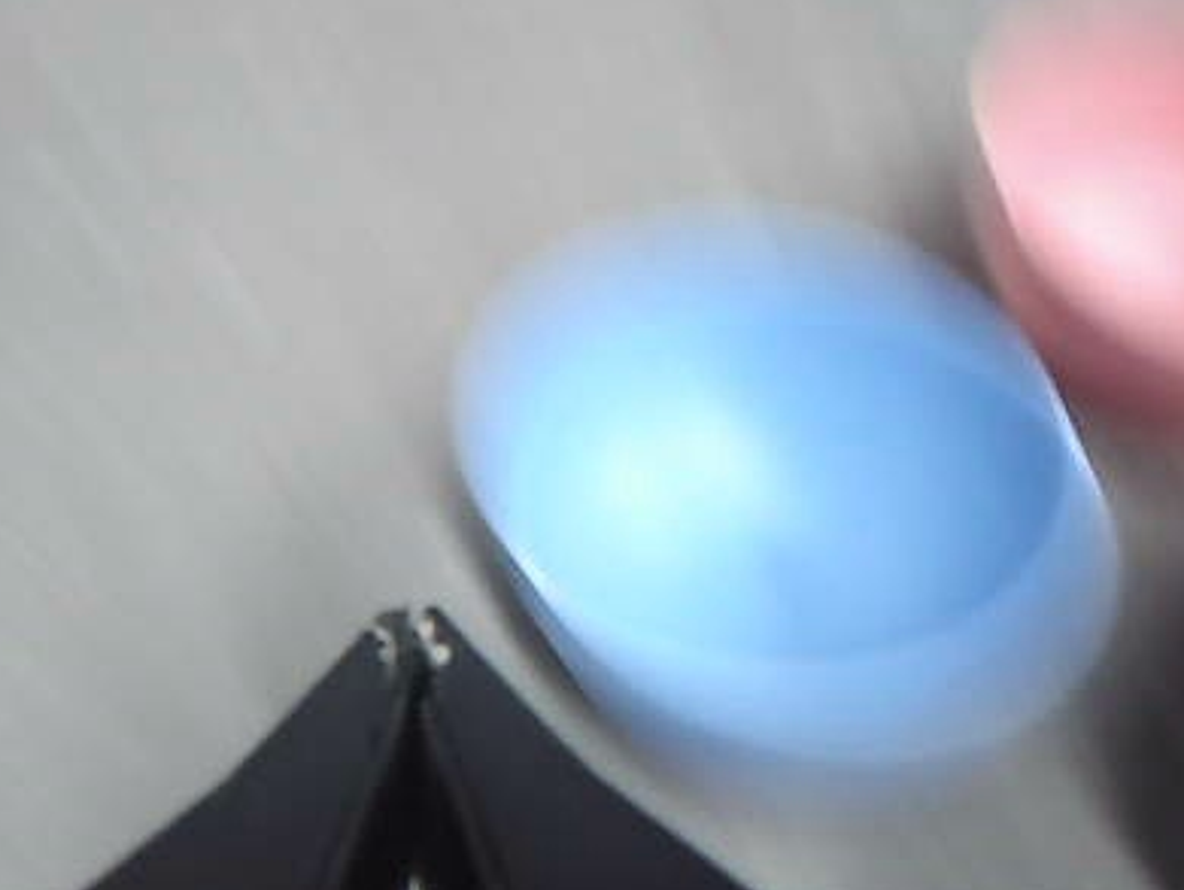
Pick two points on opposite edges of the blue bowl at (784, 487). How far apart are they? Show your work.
Real span ≈ 15.3 cm
Opposite edges: (472, 489), (1097, 489)
Span in pixels = 1097 - 472 = 625 px
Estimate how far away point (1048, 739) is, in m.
0.367
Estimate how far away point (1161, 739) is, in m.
0.363
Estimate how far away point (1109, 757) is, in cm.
36.1
